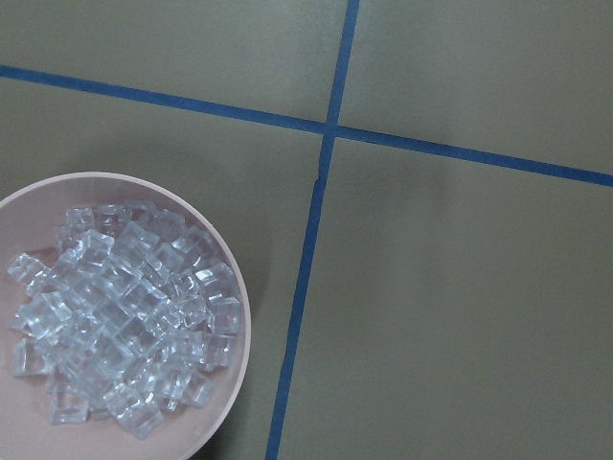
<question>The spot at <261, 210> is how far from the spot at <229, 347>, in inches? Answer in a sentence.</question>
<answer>The spot at <229, 347> and the spot at <261, 210> are 4.6 inches apart.</answer>
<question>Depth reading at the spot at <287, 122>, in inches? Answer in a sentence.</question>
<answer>In camera coordinates, the spot at <287, 122> has a depth of 15.2 inches.</answer>
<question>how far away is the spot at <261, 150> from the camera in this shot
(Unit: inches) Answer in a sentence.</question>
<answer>Judging by eye, the spot at <261, 150> is 15.1 inches from the camera.</answer>
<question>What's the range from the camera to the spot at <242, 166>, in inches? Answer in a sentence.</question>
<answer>In this image, the depth of the spot at <242, 166> is roughly 15.1 inches.</answer>
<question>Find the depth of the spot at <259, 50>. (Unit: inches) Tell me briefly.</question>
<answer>The spot at <259, 50> sits 15.2 inches from the camera.</answer>
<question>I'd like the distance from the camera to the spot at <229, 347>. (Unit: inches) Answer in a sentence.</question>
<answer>The camera's distance to the spot at <229, 347> comes out to 13.1 inches.</answer>
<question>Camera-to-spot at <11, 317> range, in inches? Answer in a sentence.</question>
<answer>In this image, the depth of the spot at <11, 317> is roughly 13.1 inches.</answer>
